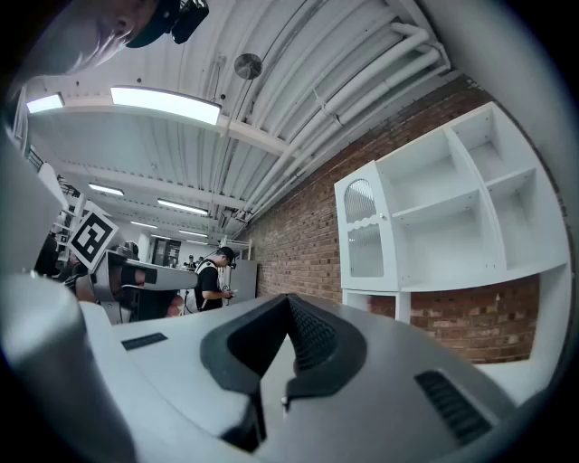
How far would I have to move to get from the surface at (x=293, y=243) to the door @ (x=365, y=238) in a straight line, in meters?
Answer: 1.149 meters
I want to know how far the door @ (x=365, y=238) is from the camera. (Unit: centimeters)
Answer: 60.8 centimeters
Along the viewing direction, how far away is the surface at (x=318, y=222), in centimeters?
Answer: 136.9 centimeters
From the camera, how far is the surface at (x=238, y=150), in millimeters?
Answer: 1729 millimeters
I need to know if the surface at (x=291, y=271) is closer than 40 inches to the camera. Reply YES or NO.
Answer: NO
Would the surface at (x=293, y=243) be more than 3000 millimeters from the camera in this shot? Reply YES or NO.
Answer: NO
